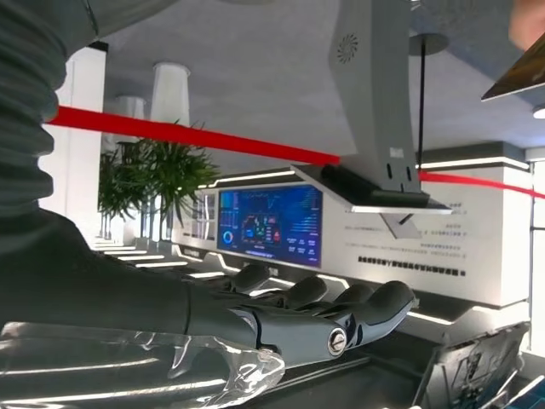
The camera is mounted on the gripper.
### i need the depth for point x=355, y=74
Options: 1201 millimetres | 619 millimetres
1201 millimetres

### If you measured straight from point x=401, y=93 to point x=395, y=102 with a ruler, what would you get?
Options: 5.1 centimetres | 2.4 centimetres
5.1 centimetres

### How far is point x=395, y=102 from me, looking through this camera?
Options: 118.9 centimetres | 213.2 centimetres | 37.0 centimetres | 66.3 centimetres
118.9 centimetres

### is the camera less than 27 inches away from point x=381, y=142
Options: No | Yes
No

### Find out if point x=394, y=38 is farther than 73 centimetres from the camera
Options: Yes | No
Yes

